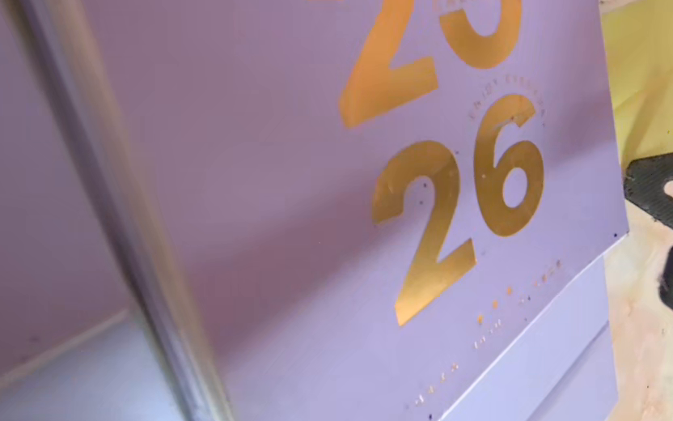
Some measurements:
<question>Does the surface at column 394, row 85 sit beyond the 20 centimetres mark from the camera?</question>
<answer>Nope.</answer>
